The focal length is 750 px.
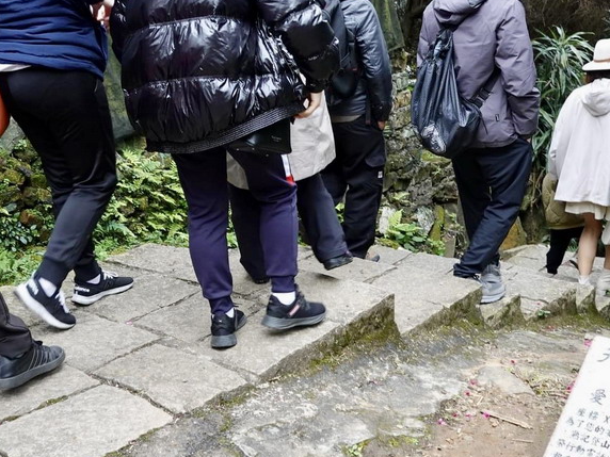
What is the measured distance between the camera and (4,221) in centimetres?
467

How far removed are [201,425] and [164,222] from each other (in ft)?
9.76

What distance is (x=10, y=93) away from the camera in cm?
287

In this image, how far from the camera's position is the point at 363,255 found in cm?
470

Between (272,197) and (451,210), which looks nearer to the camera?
(272,197)

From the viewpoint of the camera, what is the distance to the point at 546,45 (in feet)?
31.6

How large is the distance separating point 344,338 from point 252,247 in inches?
27.0

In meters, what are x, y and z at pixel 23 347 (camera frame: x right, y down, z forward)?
(-0.97, 0.41, 2.60)

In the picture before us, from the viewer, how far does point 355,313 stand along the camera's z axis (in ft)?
10.3

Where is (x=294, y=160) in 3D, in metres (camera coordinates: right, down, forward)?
(-0.05, -0.32, 3.48)

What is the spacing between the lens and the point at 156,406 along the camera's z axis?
98.7 inches

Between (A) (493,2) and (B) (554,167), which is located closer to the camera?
(A) (493,2)

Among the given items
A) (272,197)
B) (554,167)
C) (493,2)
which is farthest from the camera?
(554,167)

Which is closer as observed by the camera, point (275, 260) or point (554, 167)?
point (275, 260)

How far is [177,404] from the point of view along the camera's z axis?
8.25 feet

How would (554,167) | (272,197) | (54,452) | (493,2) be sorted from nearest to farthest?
(54,452), (272,197), (493,2), (554,167)

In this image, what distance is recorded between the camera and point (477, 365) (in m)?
3.37

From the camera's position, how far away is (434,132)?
408cm

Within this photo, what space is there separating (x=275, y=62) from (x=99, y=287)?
152 cm

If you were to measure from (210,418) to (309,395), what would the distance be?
1.35ft

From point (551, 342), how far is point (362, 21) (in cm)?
203

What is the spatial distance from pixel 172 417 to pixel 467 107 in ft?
7.88

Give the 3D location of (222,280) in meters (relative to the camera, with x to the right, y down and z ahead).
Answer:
(-0.32, 0.20, 2.89)
